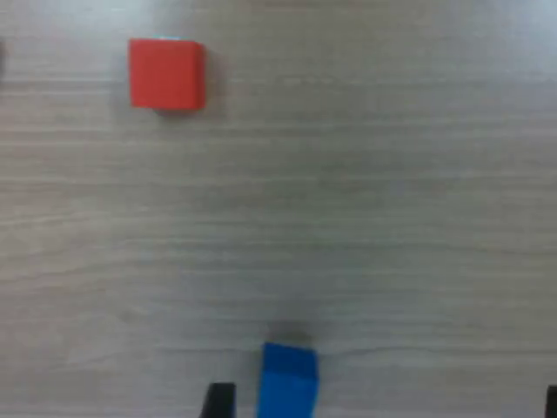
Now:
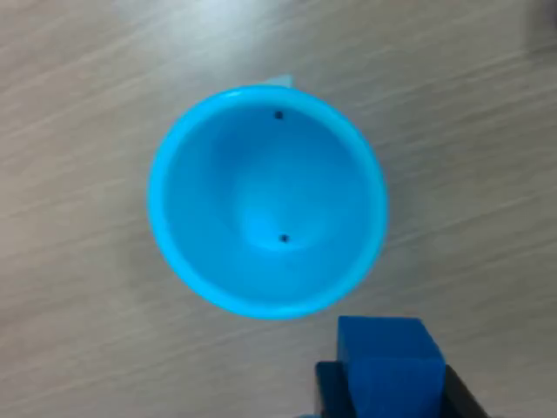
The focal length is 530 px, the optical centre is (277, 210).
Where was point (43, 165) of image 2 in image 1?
out of view
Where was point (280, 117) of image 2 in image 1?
out of view
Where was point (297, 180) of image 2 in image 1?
out of view
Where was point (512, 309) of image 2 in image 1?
out of view
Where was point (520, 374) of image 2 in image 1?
out of view
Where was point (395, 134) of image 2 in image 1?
out of view
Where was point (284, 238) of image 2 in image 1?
out of view
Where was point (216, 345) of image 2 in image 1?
out of view
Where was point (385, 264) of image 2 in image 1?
out of view
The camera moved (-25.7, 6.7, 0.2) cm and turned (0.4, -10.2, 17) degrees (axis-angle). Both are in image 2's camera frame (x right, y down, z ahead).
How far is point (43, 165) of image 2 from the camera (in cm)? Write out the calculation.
Same point in image 1: out of view, so can't triangulate
Depth ≈ 30.7 cm
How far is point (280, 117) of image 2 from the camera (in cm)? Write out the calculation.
Same point in image 1: out of view, so can't triangulate
Depth ≈ 27.4 cm
